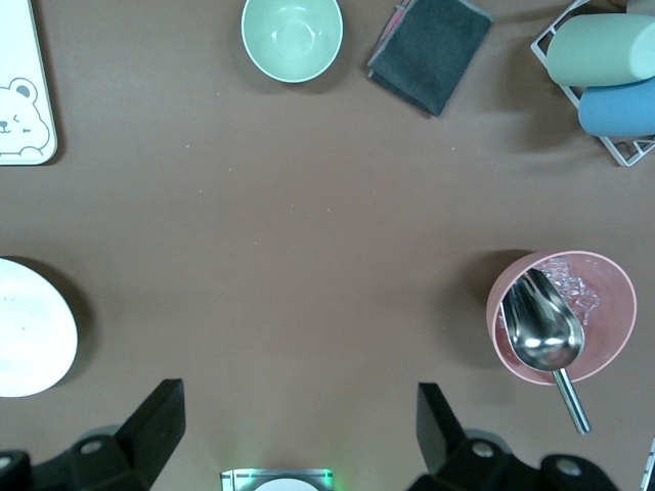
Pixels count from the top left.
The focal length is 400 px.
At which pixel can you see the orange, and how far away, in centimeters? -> can't see any orange
